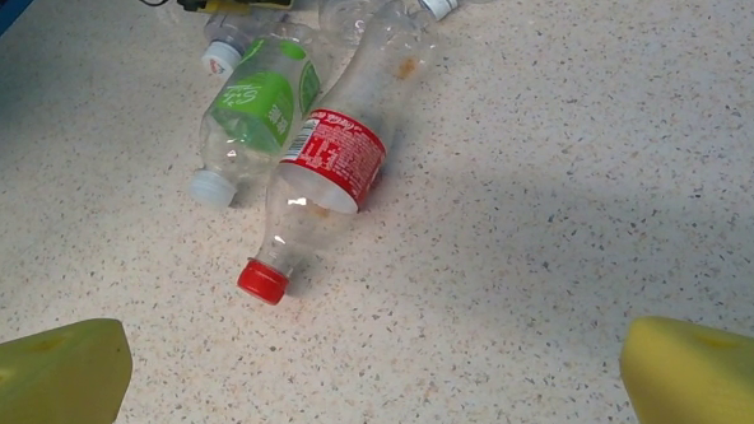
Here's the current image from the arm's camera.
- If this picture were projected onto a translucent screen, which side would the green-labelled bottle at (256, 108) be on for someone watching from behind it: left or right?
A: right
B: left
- A: right
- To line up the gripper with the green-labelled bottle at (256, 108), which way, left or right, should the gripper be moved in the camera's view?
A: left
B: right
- A: left
